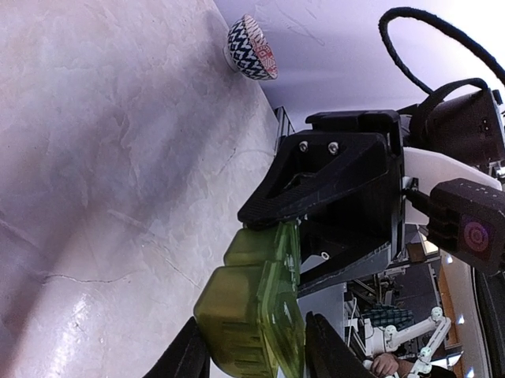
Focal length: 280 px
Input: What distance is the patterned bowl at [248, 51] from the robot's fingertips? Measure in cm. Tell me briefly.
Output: The patterned bowl at [248, 51] sits 35.8 centimetres from the gripper's fingertips.
